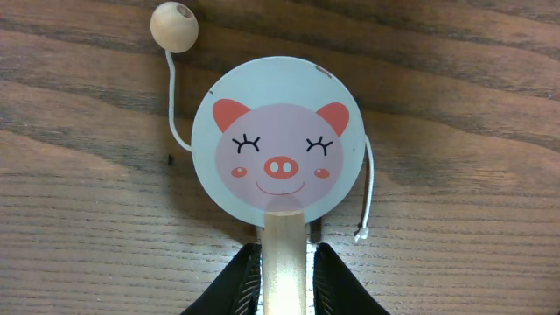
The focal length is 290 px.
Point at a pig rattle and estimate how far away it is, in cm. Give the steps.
Location: (281, 143)
Endpoints: (198, 176), (352, 97)
Size in the image = √((352 − 198)² + (176 − 97)²) = 173 px
True size ≈ 5.1 cm
Distance = focal length × true size / size in the image = 290 × 5.1 / 173 = 8.5 cm
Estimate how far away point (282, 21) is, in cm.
8.1
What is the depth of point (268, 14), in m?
0.080
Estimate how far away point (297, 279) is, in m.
0.086
